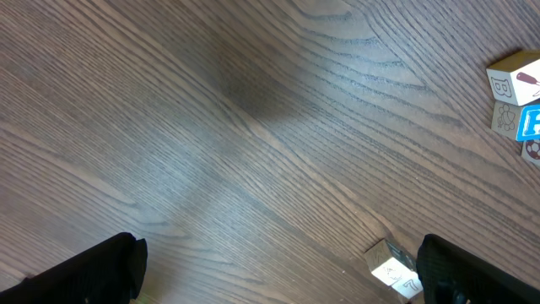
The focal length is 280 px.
[request] What's the forward offset of the small cube near (515,73) from the fingertips along the tool axis in millimeters?
[reply] 141 mm
[request] The gripper needs to line up with the small cube near (515,73); what side-to-side move does that take in millimeters?
[reply] right 185 mm
[request] wrist camera vertical offset from the tool axis to the small cube near (515,73)
Give it in millimeters.
[reply] up 36 mm
